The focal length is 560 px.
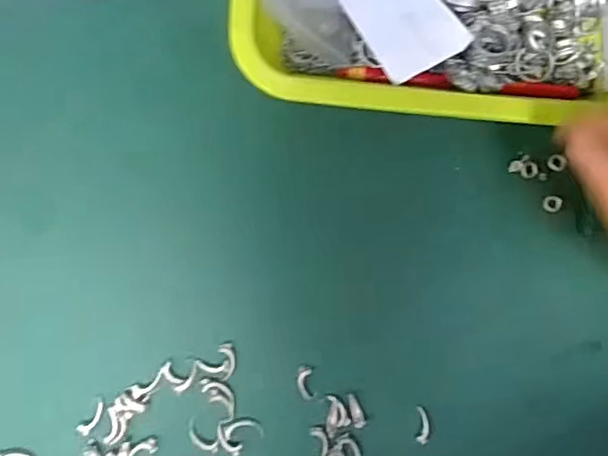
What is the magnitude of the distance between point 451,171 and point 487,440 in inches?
6.74

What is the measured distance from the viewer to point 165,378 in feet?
1.159

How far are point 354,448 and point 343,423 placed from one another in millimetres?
17

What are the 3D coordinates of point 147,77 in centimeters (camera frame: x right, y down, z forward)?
(-10.2, -9.9, 35.6)

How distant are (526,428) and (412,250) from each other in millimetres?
130

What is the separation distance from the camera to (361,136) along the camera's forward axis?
1.175 ft

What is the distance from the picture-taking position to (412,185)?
1.189 ft

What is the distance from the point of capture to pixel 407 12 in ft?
1.045

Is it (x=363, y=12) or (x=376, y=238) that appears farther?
(x=376, y=238)

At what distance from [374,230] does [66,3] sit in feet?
0.799

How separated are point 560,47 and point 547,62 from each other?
0.051 ft

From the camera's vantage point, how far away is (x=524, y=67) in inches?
13.74

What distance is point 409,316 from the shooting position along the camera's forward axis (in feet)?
1.214

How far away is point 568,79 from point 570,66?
0.038 feet

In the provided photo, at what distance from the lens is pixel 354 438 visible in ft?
1.192

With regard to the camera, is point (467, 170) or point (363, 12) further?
point (467, 170)

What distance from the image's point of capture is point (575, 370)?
0.368 metres

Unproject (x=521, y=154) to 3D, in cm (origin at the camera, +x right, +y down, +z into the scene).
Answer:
(14.4, -5.0, 36.3)

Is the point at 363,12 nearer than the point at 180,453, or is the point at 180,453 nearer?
the point at 363,12

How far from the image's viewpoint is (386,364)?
37.0 centimetres

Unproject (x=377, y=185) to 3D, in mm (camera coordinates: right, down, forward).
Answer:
(49, -29, 364)
